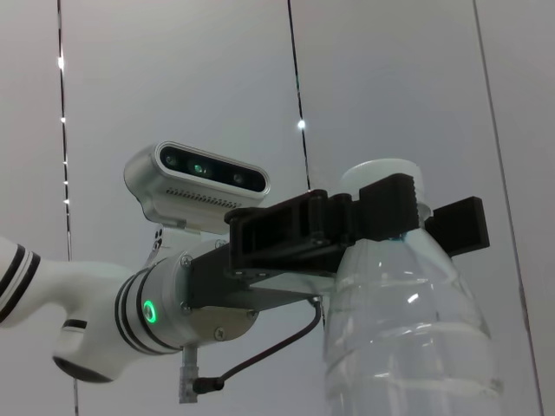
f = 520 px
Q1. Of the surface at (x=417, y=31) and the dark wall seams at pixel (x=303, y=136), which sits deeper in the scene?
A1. the dark wall seams at pixel (x=303, y=136)

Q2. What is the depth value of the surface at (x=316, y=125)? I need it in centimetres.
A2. 86.0 cm

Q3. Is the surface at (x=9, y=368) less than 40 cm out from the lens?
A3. nope

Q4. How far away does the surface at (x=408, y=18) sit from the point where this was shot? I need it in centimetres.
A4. 67.9 cm

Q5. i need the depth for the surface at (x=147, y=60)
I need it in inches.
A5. 33.2 in

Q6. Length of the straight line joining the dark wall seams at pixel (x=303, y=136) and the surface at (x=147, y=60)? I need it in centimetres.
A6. 28.2 cm

